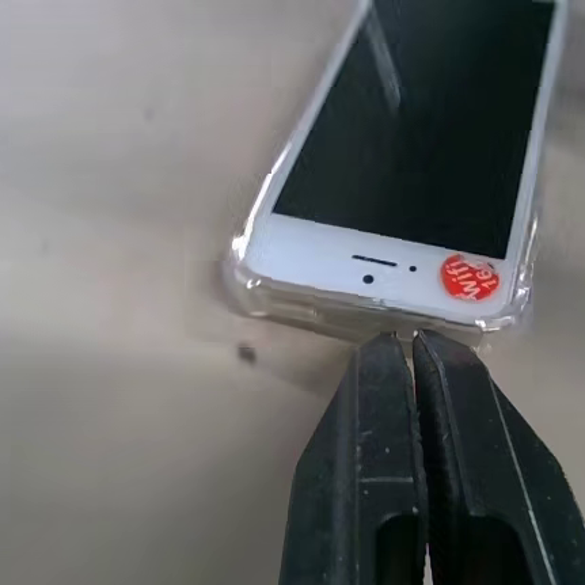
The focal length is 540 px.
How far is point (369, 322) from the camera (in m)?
0.106
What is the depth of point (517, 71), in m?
0.135
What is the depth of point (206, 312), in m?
0.107
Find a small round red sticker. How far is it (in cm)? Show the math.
Location: (470, 278)
Endpoints: (440, 270), (496, 289)
Apparent size = sqrt((496 - 440)^2 + (289 - 270)^2) = 59 px
Real size: about 1.2 cm
Distance from the camera = focal length * real size / apparent size = 540 * 1.2 / 59 = 11.0 cm
